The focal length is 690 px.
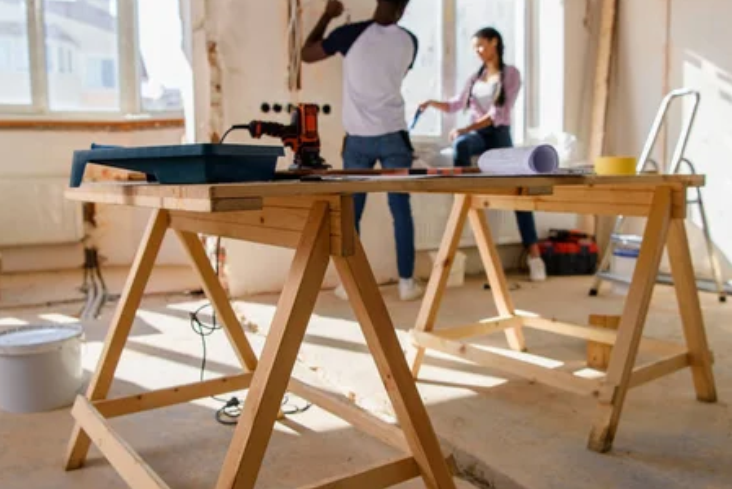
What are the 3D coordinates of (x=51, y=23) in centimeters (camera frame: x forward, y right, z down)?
(519, -233, -163)

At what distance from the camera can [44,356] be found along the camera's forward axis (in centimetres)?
215

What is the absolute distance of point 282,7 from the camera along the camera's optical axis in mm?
3848

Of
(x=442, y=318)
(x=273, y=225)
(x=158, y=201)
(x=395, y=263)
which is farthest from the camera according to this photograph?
(x=395, y=263)

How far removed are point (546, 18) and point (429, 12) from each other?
2.99 ft

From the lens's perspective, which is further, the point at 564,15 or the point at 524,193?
the point at 564,15

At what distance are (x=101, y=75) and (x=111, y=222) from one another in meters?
1.13

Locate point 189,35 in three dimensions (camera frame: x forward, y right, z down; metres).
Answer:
(3.74, -0.94, -1.12)

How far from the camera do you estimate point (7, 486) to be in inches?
65.6

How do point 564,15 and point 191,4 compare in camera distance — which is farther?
point 564,15

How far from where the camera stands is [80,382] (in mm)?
2327

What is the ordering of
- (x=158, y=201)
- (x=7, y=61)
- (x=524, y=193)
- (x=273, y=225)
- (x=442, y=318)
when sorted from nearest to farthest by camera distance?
(x=158, y=201) < (x=273, y=225) < (x=524, y=193) < (x=442, y=318) < (x=7, y=61)

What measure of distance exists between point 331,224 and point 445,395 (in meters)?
1.15

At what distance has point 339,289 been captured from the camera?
3.90 meters

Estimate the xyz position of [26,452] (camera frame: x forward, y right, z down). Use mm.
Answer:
(1866, -911, 559)

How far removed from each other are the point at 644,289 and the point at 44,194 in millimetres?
4416

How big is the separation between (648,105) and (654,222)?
10.0ft

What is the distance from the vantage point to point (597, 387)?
6.09 ft

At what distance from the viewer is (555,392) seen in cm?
223

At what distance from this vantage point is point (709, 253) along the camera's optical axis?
3.67m

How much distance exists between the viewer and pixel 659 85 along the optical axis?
4518 millimetres

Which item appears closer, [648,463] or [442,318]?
[648,463]

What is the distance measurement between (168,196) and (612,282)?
3.39 m
